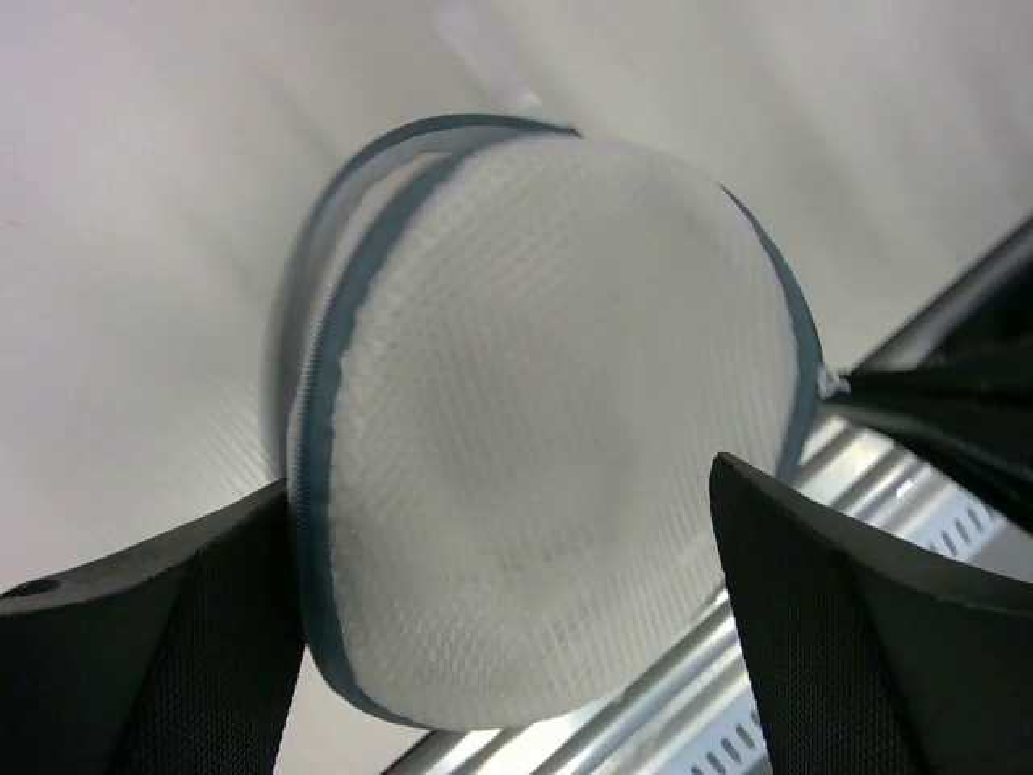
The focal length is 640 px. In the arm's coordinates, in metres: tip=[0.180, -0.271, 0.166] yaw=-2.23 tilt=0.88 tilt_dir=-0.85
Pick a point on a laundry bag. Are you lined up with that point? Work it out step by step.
Laundry bag: pixel (549, 436)
Spot straight below the gripper: (518, 469)
Error right in the image ≈ 0.008 m
Error up in the image ≈ 0.008 m
Image right, in the arm's axes = (cos(yaw), sin(yaw)) = (cos(-2.23), sin(-2.23)) = (-0.612, -0.790)
Image up, in the arm's axes = (-sin(yaw), cos(yaw)) = (0.790, -0.612)
Move = error right × image right + error up × image up = 0.008 × (-0.612, -0.790) + 0.008 × (0.790, -0.612) = (0.001, -0.011) m
Target = tip + move = (0.180, -0.271) + (0.001, -0.011) = (0.181, -0.282) m
Length of the move = √(0.001² + (-0.011)²) = 0.011 m
Lined up (within 0.02 m)? 0.011 < 0.02, so yes
